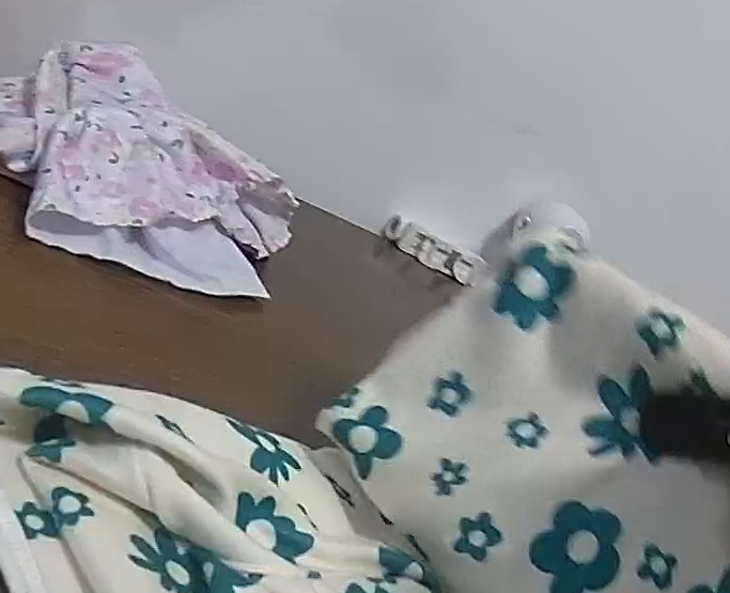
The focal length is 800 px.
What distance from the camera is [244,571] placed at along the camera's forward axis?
20.1cm

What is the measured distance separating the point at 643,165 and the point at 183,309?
692 millimetres

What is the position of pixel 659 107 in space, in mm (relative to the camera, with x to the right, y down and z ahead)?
(344, -237, 875)

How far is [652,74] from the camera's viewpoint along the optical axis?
85.5 cm

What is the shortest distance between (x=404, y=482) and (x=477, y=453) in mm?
26

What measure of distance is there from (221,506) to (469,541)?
7.8cm

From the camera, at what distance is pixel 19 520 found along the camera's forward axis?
0.604 ft

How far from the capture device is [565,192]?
35.02 inches

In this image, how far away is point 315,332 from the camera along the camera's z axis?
45.0cm

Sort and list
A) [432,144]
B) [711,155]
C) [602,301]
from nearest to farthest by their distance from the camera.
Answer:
1. [602,301]
2. [432,144]
3. [711,155]

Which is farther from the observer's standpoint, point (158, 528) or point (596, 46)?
point (596, 46)

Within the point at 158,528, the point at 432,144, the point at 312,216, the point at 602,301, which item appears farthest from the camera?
the point at 432,144

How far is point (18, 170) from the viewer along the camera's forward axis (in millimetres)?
417

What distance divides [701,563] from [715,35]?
2.695 ft

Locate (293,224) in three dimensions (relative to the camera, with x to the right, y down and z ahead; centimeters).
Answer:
(-5.8, -6.0, 66.3)

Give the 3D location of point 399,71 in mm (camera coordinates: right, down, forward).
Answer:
(39, -227, 776)

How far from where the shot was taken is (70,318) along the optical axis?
31.1cm

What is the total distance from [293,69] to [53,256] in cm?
44.1

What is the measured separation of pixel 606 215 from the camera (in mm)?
919

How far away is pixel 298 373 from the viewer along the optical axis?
0.38 m

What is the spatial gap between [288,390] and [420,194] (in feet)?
1.68

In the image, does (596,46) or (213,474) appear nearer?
(213,474)

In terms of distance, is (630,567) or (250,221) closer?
(630,567)
